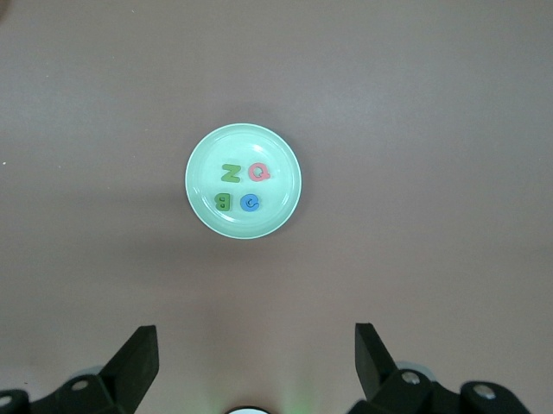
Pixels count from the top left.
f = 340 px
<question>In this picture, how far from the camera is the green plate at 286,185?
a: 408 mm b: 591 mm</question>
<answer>b: 591 mm</answer>
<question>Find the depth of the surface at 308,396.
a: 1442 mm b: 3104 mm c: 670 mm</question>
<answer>c: 670 mm</answer>
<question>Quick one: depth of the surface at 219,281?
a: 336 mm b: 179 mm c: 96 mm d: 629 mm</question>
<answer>d: 629 mm</answer>
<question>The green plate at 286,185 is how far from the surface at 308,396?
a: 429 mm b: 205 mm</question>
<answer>a: 429 mm</answer>
